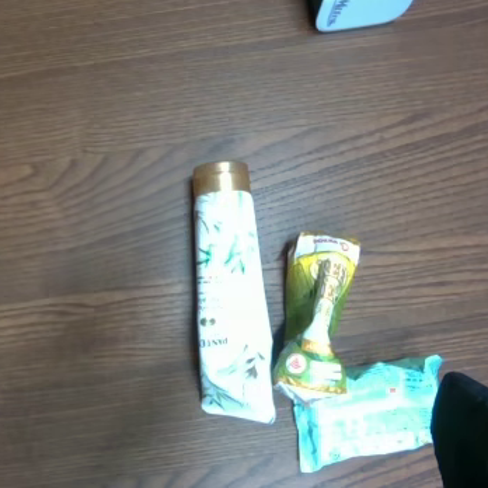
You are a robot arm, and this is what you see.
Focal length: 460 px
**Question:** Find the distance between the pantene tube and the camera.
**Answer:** Approximately 360 millimetres.

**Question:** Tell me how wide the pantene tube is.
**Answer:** Approximately 52 millimetres.

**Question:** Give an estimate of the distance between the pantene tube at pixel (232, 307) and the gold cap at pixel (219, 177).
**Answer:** Approximately 106 millimetres.

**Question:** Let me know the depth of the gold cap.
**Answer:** Approximately 376 millimetres.

